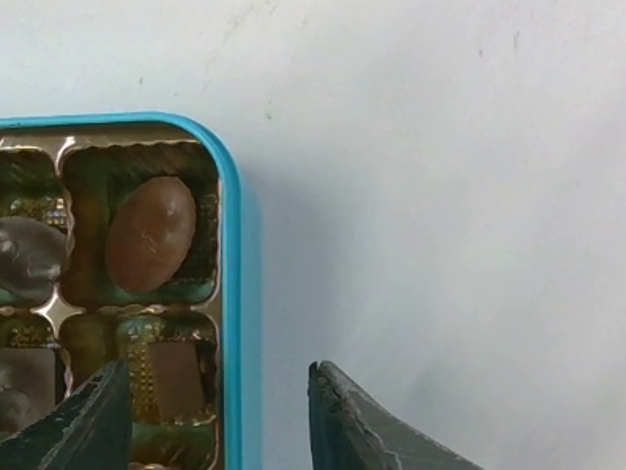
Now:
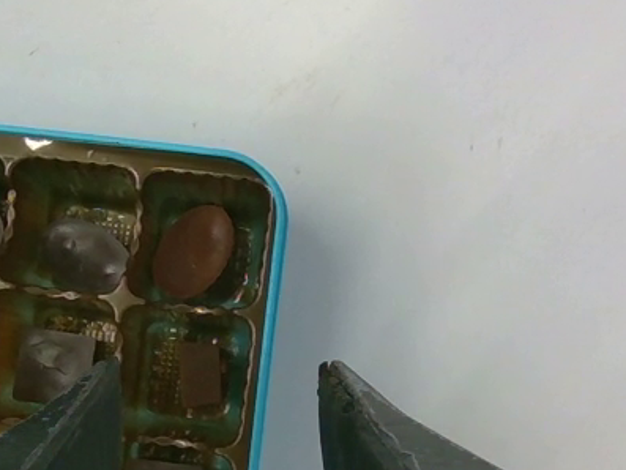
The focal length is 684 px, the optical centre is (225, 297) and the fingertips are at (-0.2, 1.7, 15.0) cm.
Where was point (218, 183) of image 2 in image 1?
[157, 151]
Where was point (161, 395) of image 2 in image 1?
[139, 405]
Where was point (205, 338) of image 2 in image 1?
[184, 331]
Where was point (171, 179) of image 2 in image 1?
[100, 155]
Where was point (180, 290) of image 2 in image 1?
[140, 283]
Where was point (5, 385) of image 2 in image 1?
out of view
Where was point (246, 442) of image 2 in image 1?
[221, 466]
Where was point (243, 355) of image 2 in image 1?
[218, 353]
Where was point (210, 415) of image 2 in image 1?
[202, 420]
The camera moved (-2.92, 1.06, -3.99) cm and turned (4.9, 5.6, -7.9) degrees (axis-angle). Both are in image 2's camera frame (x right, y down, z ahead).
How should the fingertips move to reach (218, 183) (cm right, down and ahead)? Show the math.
Same point in image 1: (157, 151)
Lens distortion: small
Without the rotation = (157, 151) rotated by (-4.9, -5.6, 7.9) degrees = (107, 197)
Parallax in x = 107 - 218 = -111 px
Pixels from centre = 107 - 225 = -118 px
Depth = (focal length · move right - pixels from centre · move ahead) / parallax = (684 · (-2.92) - (-118) · (-3.99)) / (-111) = (-1997.28 - 470.82) / (-111) = -2468.1 / (-111) = 22.2 cm
Right of the camera = (x - centre x) · depth / focal length = (218 - 225) · 22.2 / 684 = -0.2 cm
Down from the camera = (y - centre y) · depth / focal length = (183 - 297) · 22.2 / 684 = -3.7 cm
From the fingertips = (right, down, depth) - fingertips = (-0.2, -3.7, 22.2) - (-0.2, 1.7, 15.0) = (0.0, -5.4, 7.2) cm
Between the fingers? no
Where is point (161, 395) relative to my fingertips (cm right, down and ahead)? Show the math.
Same point in image 1: (139, 405)
Lens distortion: small
Without the rotation = (139, 405) rotated by (-4.9, -5.6, 7.9) degrees = (49, 450)
Parallax in x = 49 - 161 = -112 px
Pixels from centre = 49 - 225 = -176 px
Depth = (focal length · move right - pixels from centre · move ahead) / parallax = (684 · (-2.92) - (-176) · (-3.99)) / (-112) = (-1997.28 - 702.24) / (-112) = -2699.52 / (-112) = 24.1 cm
Right of the camera = (x - centre x) · depth / focal length = (161 - 225) · 24.1 / 684 = -2.3 cm
Down from the camera = (y - centre y) · depth / focal length = (395 - 297) · 24.1 / 684 = 3.5 cm
From the fingertips = (right, down, depth) - fingertips = (-2.3, 3.5, 24.1) - (-0.2, 1.7, 15.0) = (-2.1, 1.8, 9.1) cm
Between the fingers? no
